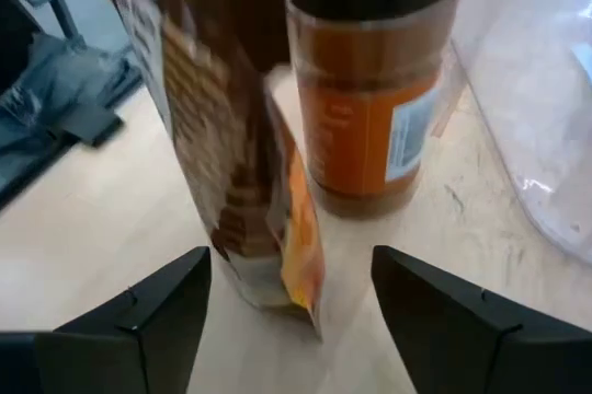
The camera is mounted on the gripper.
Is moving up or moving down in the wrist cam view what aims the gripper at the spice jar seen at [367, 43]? up
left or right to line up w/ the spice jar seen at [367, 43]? right
